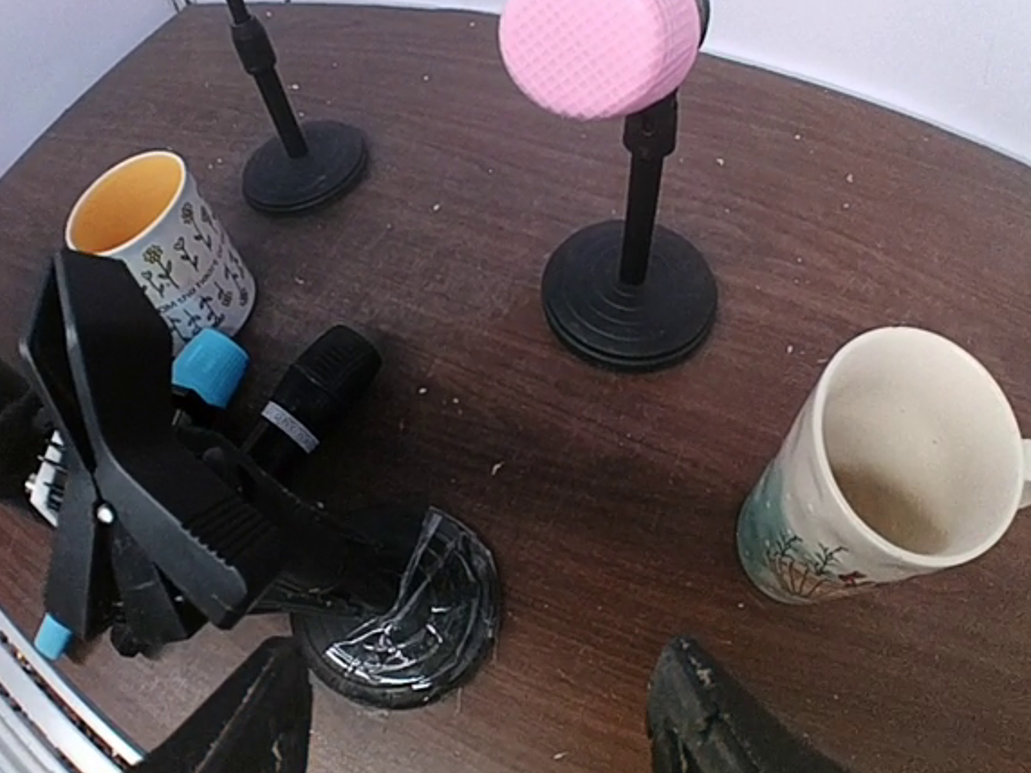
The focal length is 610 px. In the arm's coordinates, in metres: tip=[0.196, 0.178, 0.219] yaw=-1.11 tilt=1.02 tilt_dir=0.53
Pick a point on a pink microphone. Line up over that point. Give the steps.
Pink microphone: pixel (600, 27)
Spot straight below the gripper: (533, 692)
Gap right in the picture ≈ 0.033 m
Gap up in the picture ≈ 0.105 m
Picture right, in the arm's axes = (cos(yaw), sin(yaw)) = (cos(-1.11), sin(-1.11)) = (0.445, -0.896)
Picture up, in the arm's axes = (-sin(yaw), cos(yaw)) = (0.896, 0.445)
Move = gap right × picture right + gap up × picture up = 0.033 × (0.445, -0.896) + 0.105 × (0.896, 0.445) = (0.109, 0.017) m
Goal = tip + move = (0.196, 0.178) + (0.109, 0.017) = (0.305, 0.195) m
Length of the move = √(0.109² + 0.017²) = 0.110 m
Lined up before the move (within 0.02 m)? 0.110 ≥ 0.02, so no
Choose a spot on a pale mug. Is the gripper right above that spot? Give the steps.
Pale mug: pixel (901, 472)
Spot straight below the gripper: (533, 692)
Gap right in the picture ≈ 0.180 m
Gap up in the picture ≈ 0.069 m
Picture right, in the arm's axes = (cos(yaw), sin(yaw)) = (cos(-1.11), sin(-1.11)) = (0.445, -0.896)
Picture up, in the arm's axes = (-sin(yaw), cos(yaw)) = (0.896, 0.445)
Move = gap right × picture right + gap up × picture up = 0.180 × (0.445, -0.896) + 0.069 × (0.896, 0.445) = (0.142, -0.131) m
Goal = tip + move = (0.196, 0.178) + (0.142, -0.131) = (0.338, 0.047) m
Length of the move = √(0.142² + (-0.131)²) = 0.193 m
Lined up (within 0.02 m)? 0.193 ≥ 0.02, so no
